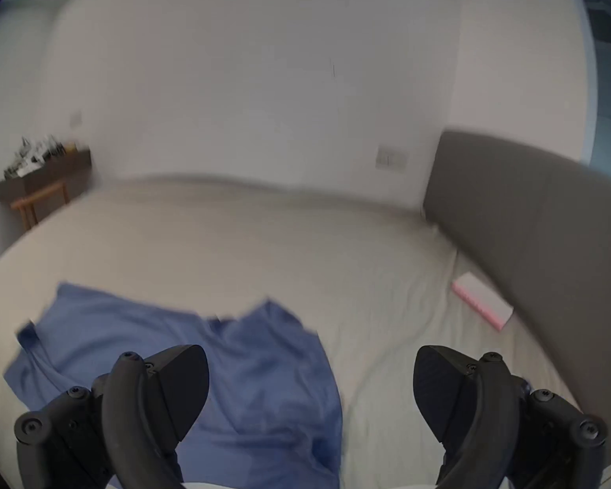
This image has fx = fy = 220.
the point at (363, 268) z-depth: 0.63m
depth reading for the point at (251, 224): 0.77m
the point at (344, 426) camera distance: 0.26m
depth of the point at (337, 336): 0.41m
